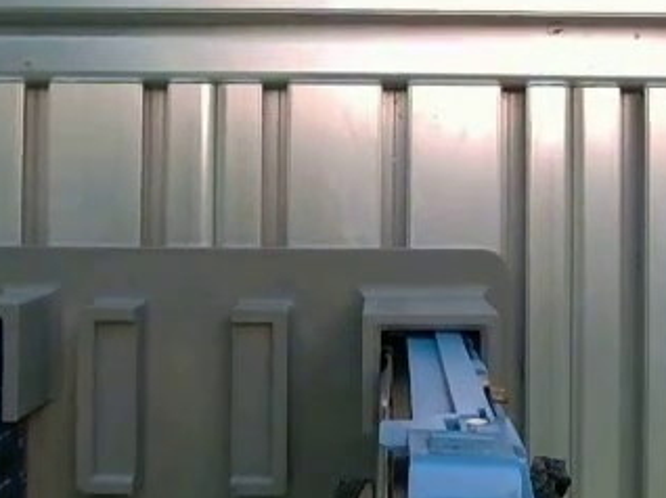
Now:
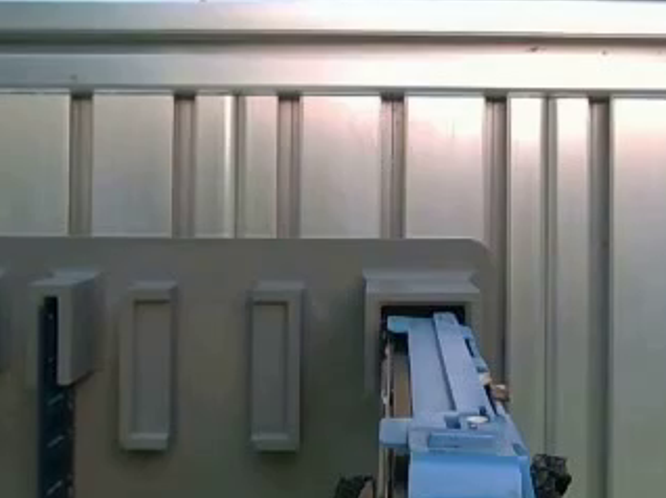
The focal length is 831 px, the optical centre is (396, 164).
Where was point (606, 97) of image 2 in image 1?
[640, 86]
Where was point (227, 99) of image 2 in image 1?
[204, 88]
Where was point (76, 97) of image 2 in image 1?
[31, 86]
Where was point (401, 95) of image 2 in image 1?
[404, 83]
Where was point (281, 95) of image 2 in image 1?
[266, 83]
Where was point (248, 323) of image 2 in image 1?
[226, 347]
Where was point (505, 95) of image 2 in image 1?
[524, 83]
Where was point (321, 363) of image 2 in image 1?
[312, 393]
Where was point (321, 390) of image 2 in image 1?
[312, 424]
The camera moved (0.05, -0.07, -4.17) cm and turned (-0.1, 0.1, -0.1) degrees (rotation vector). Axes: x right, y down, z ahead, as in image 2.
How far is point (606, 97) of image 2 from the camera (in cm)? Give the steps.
In image 1: (640, 86)
Lens distortion: small
Corrected for the turn = (640, 86) rotated by (0.1, -0.1, 0.1) degrees = (639, 85)
Disparity in x = 639 - 606 = 33 px
Pixels from centre = 639 - 396 = 243 px
Depth = (focal length * move right - pixels from centre * move ahead) / disparity = (831 * 0.05 - 243 * (-4.17)) / 33 = (41.55 - (-1013.31)) / 33 = 1054.86 / 33 = 32.0 cm
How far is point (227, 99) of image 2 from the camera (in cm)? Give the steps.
In image 1: (204, 88)
Lens distortion: small
Corrected for the turn = (204, 88) rotated by (0.1, -0.1, 0.1) degrees = (203, 86)
Disparity in x = 203 - 227 = -24 px
Pixels from centre = 203 - 396 = -193 px
Depth = (focal length * move right - pixels from centre * move ahead) / disparity = (831 * 0.05 - (-193) * (-4.17)) / (-24) = (41.55 - 804.81) / (-24) = -763.26 / (-24) = 31.8 cm
